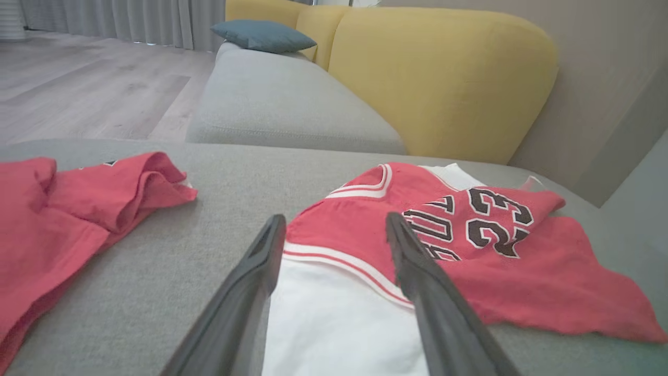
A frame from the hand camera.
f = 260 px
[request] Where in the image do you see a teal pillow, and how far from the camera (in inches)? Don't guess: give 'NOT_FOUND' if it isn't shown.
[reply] 264,35, 56.0 in
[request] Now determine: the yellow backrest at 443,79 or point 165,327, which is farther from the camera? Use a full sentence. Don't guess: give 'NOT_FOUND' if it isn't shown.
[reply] Comparing how far the yellow backrest at 443,79 and point 165,327 are from the camera, the farther is the yellow backrest at 443,79.
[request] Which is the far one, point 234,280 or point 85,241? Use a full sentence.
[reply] Measured from the camera, the farther of point 234,280 and point 85,241 is point 85,241.
